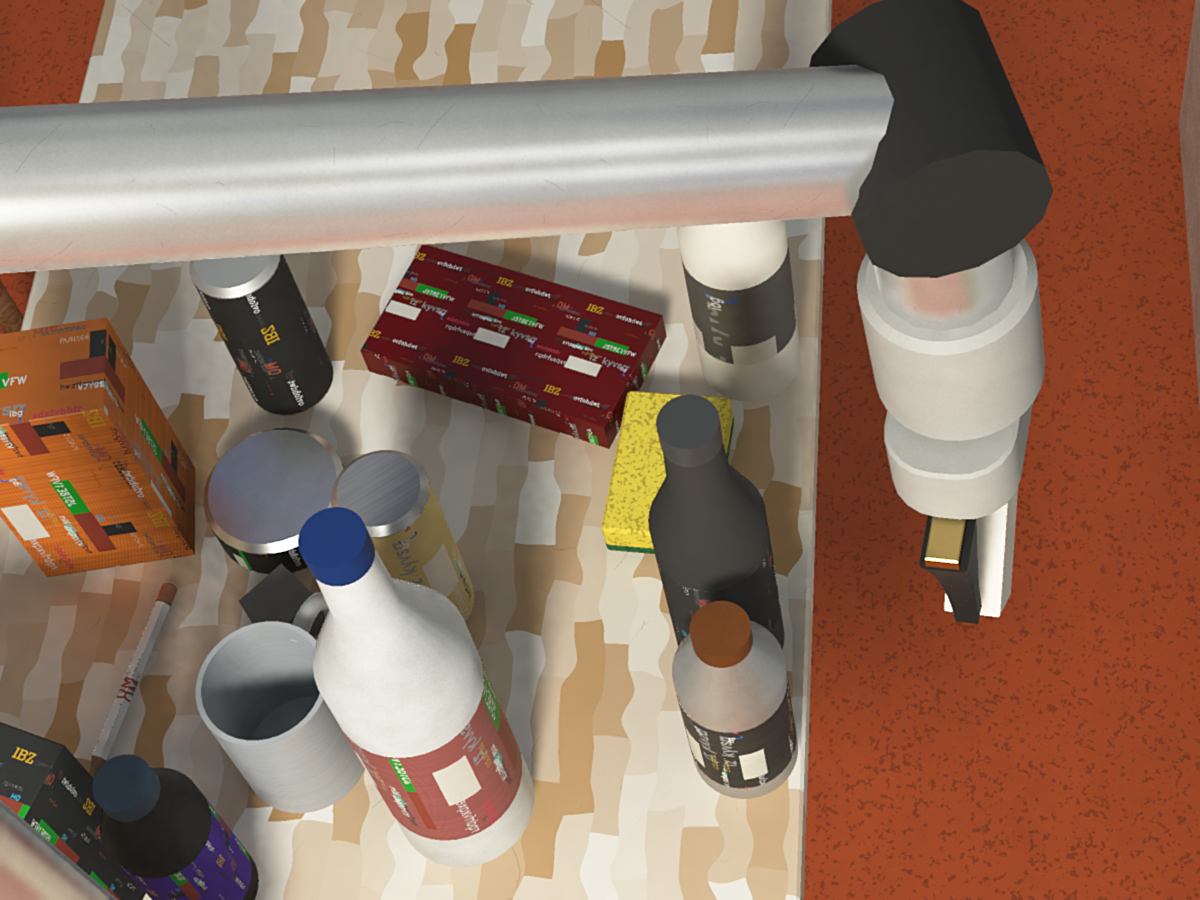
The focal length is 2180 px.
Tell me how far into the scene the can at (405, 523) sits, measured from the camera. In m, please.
1.13

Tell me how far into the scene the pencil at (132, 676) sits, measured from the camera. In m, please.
1.25

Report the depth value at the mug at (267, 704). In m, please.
1.22

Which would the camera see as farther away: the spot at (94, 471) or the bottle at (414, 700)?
spot at (94, 471)

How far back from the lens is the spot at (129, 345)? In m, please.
1.38

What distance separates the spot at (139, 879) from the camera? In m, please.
1.10

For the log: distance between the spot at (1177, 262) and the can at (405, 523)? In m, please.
1.51

